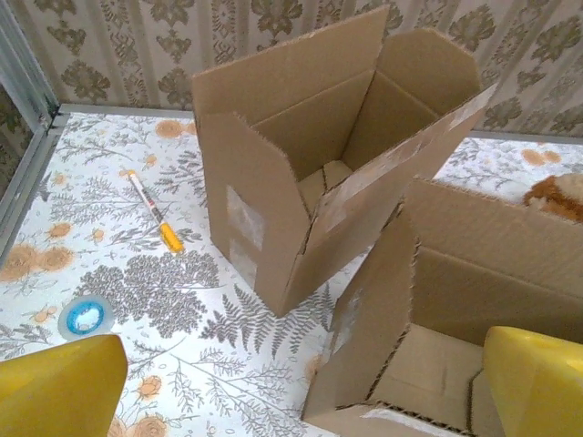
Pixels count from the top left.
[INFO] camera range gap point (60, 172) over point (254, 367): 105 millimetres
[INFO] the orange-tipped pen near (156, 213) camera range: 447 millimetres
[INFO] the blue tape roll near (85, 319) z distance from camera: 373 millimetres
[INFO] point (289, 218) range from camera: 251 millimetres
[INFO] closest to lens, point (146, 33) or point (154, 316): point (154, 316)
